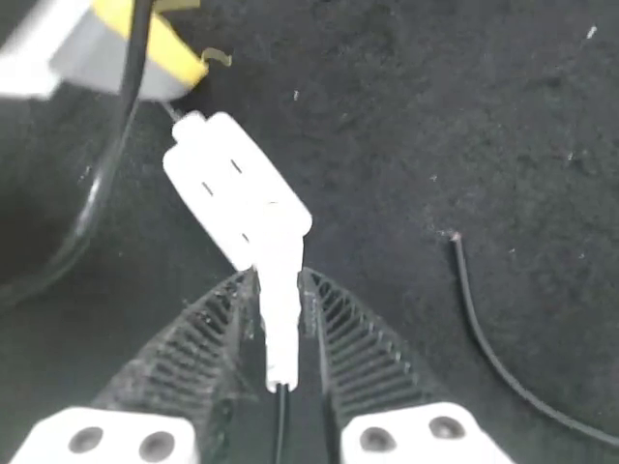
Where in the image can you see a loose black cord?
(498,363)

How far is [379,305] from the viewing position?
0.540 ft

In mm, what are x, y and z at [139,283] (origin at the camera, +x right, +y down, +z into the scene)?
(-61, 21, 163)

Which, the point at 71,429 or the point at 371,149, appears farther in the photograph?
the point at 371,149

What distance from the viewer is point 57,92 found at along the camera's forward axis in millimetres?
157

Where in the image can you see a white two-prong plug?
[280,319]

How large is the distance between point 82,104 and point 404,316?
0.140m

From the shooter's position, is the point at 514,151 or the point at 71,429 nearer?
the point at 71,429

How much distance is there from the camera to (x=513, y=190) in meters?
0.162

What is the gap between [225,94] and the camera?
15.8 cm

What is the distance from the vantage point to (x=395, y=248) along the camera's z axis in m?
0.163

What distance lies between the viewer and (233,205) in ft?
0.476

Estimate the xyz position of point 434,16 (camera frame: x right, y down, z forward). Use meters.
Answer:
(0.046, -0.074, 0.157)

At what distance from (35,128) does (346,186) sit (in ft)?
0.373

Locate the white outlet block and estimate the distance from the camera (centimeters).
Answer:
(224, 184), 14.5 centimeters

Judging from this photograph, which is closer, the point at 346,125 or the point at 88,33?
the point at 88,33

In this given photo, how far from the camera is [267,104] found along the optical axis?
15.9 cm

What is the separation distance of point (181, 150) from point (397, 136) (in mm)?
77

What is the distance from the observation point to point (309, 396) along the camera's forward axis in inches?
6.56

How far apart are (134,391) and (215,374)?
1.5 cm
